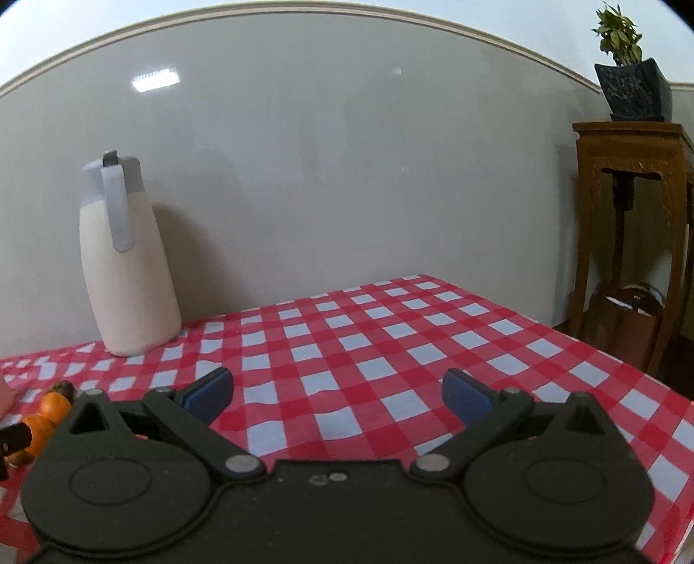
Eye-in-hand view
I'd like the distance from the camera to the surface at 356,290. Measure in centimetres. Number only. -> 53.4
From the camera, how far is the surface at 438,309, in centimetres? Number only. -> 41.4
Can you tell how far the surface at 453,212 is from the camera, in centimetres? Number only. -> 61.2
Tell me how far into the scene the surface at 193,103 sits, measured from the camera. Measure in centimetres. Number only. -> 42.2
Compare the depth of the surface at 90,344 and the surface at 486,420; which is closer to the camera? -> surface at 486,420
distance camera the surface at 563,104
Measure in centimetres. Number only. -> 64.4
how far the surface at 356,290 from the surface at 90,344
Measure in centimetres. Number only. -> 45.0
